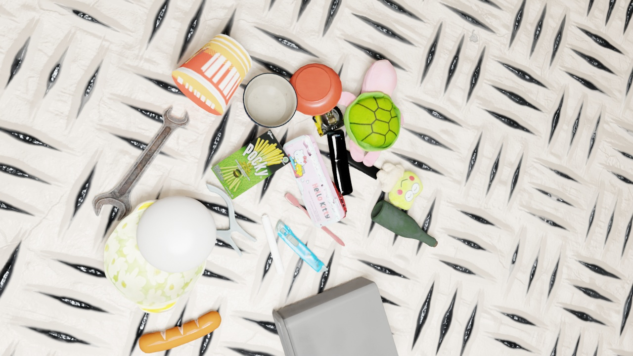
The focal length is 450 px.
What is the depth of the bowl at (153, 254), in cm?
90.1
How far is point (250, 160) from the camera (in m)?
0.945
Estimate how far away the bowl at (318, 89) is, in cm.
99.0
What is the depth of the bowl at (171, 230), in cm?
86.3
